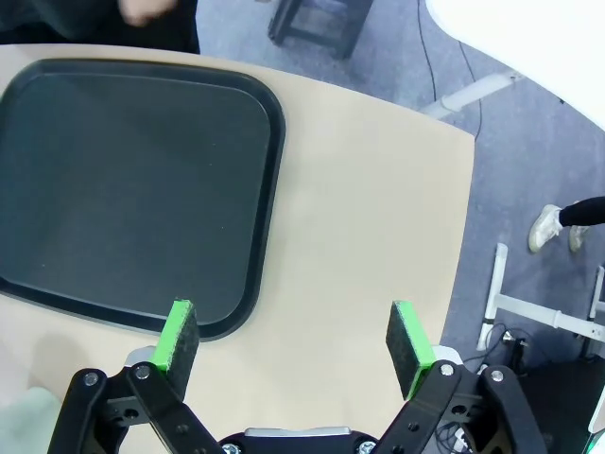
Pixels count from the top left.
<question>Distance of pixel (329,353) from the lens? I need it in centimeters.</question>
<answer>~36 cm.</answer>
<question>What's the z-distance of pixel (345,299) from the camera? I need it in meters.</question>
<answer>~0.36 m.</answer>
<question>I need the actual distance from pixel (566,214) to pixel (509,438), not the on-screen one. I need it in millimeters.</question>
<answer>~1681 mm.</answer>
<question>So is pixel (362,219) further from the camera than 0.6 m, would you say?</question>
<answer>Nope.</answer>
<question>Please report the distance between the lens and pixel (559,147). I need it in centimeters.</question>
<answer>~141 cm.</answer>
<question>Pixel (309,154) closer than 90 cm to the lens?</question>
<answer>Yep.</answer>
